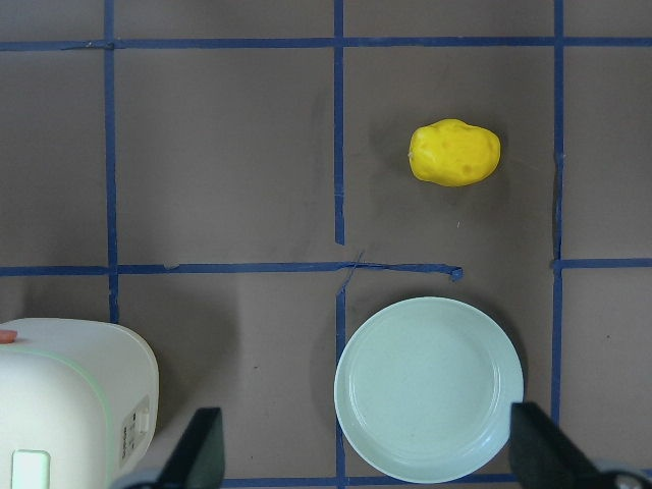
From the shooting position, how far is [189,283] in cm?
50.8

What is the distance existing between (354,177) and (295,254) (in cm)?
10.3

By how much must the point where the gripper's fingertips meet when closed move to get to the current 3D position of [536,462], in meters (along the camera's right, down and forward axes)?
(0.045, 0.000, -0.032)

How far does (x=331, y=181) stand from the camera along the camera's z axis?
1.659 ft

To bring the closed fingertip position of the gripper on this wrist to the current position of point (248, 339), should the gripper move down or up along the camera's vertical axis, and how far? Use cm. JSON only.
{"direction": "down", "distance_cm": 4.7}

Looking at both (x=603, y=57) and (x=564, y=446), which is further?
(x=603, y=57)

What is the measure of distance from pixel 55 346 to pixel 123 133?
233 millimetres

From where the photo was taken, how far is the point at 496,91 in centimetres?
50.3

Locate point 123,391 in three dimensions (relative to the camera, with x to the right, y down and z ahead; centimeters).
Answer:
(-17.5, 12.7, 39.5)

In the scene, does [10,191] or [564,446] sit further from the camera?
[10,191]

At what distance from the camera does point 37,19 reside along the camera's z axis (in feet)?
1.615

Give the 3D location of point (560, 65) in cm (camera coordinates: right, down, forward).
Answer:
(24.5, -18.9, 50.3)

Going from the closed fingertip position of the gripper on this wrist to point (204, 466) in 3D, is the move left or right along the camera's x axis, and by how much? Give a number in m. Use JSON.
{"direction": "left", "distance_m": 0.045}

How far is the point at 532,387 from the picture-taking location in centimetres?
52.0

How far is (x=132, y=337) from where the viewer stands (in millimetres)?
469

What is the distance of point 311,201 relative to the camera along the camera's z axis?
1.661ft

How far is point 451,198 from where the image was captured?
0.508m

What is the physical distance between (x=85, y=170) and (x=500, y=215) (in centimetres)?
44.8

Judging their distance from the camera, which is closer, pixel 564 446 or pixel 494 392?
pixel 564 446

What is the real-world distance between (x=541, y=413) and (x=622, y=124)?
0.482 m

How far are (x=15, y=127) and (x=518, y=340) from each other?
23.12 inches

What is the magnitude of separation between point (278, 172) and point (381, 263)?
14.8cm

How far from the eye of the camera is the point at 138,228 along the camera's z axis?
50.5 cm

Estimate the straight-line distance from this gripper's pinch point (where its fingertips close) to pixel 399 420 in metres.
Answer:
0.381

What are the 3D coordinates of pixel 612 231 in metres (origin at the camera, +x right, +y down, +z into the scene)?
(0.307, -0.011, 0.513)
